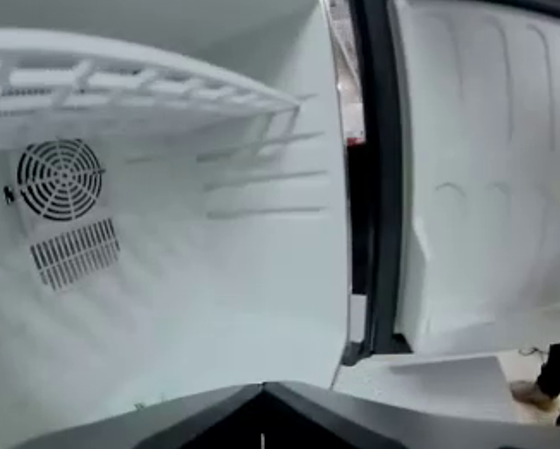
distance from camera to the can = No can visible
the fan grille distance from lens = 7.2 inches
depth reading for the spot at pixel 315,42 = 9.7 inches
